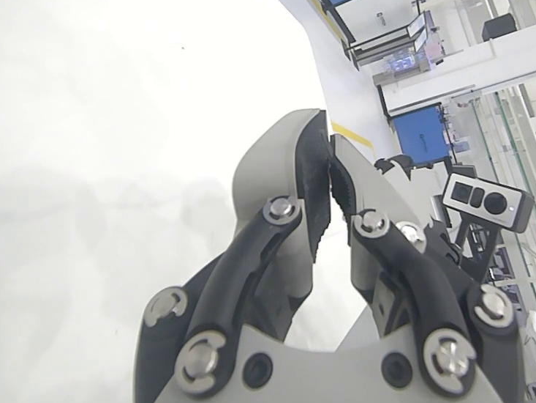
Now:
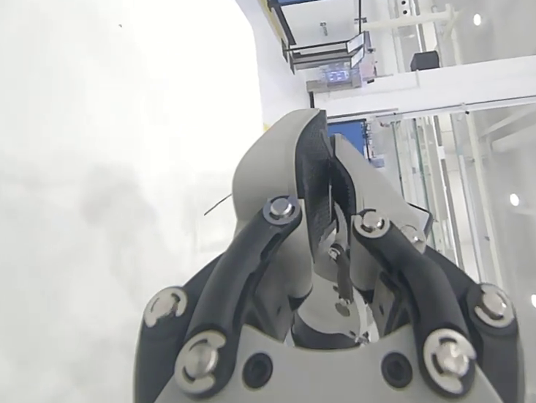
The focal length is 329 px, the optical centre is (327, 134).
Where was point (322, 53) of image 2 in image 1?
[383, 44]
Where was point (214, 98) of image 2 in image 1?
[278, 102]
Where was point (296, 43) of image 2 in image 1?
[356, 40]
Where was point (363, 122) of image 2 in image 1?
[439, 106]
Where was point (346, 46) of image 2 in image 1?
[407, 31]
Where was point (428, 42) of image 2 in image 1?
[499, 5]
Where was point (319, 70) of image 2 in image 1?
[384, 62]
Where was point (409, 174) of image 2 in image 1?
[500, 153]
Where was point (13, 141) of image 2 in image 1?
[106, 159]
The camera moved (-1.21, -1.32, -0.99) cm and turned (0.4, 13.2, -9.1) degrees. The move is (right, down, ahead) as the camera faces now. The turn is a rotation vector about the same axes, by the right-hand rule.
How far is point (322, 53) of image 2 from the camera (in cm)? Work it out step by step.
In image 1: (383, 44)
Lens distortion: small
With the camera's turn undone = (383, 44) rotated by (-0.4, -13.2, 9.1) degrees = (320, 52)
Disparity in x = 320 - 322 = -2 px, too small to triangulate
Depth by eye: about 369.1 cm
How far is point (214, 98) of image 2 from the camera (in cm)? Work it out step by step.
In image 1: (278, 102)
Lens distortion: small
With the camera's turn undone = (278, 102) rotated by (-0.4, -13.2, 9.1) degrees = (203, 88)
Disparity in x = 203 - 214 = -11 px
Pixels from centre = 203 - 327 = -124 px
Depth = (focal length * move right - pixels from centre * move ahead) / disparity = (329 * (-1.21) - (-124) * (-0.99)) / (-11) = (-398.09 - 122.76) / (-11) = -520.85 / (-11) = 47.4 cm
